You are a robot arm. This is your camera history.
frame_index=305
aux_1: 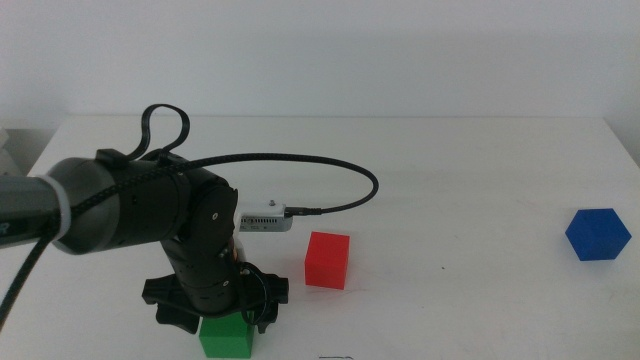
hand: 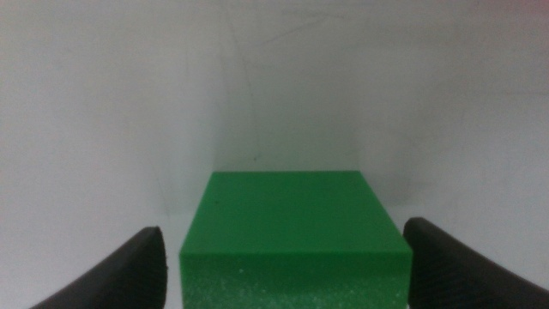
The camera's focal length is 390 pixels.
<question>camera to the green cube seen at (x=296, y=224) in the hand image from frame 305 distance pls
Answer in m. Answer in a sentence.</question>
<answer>The depth of the green cube seen at (x=296, y=224) in the hand image from frame 305 is 0.10 m.</answer>
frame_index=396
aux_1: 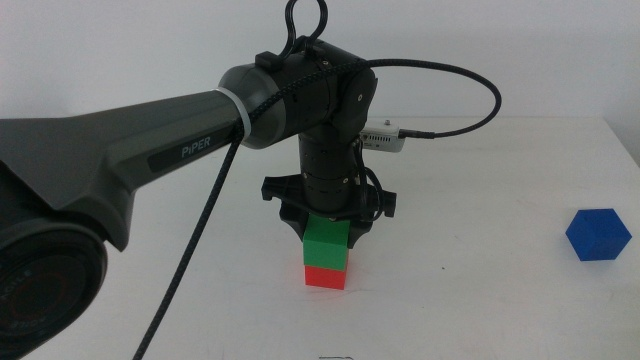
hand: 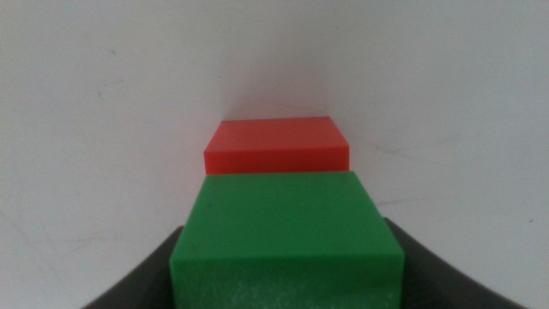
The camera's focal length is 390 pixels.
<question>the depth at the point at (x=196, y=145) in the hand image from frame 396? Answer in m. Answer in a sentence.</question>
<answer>The distance from the camera to the point at (x=196, y=145) in the hand image from frame 396 is 0.18 m.</answer>
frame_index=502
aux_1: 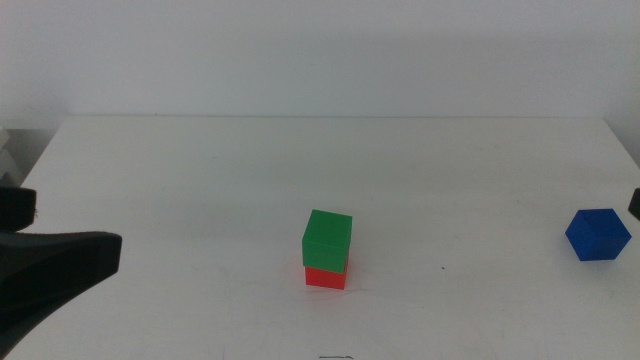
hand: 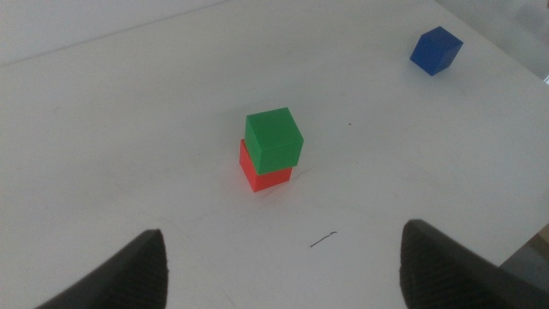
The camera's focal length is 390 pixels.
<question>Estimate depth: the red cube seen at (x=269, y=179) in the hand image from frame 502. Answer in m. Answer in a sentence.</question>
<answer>The red cube seen at (x=269, y=179) in the hand image from frame 502 is at a depth of 0.49 m.</answer>
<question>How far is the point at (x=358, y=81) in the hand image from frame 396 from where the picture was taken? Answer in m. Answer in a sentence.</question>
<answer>The camera is separated from the point at (x=358, y=81) in the hand image from frame 396 by 0.17 m.</answer>
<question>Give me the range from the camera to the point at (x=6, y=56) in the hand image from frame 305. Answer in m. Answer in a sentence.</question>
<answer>From where the picture was taken, the point at (x=6, y=56) in the hand image from frame 305 is about 0.11 m away.</answer>
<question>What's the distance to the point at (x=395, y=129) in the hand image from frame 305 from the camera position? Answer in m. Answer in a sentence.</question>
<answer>The depth of the point at (x=395, y=129) in the hand image from frame 305 is 0.12 m.</answer>
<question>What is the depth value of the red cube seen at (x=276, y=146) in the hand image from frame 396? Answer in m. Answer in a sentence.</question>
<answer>The range from the camera to the red cube seen at (x=276, y=146) in the hand image from frame 396 is 0.14 m.</answer>
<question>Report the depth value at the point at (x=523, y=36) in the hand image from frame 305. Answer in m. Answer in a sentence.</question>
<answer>The camera is separated from the point at (x=523, y=36) in the hand image from frame 305 by 0.12 m.</answer>
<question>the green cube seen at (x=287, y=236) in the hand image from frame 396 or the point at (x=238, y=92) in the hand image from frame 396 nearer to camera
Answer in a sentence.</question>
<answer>Measured from the camera, the closer of the green cube seen at (x=287, y=236) in the hand image from frame 396 and the point at (x=238, y=92) in the hand image from frame 396 is the green cube seen at (x=287, y=236) in the hand image from frame 396.</answer>
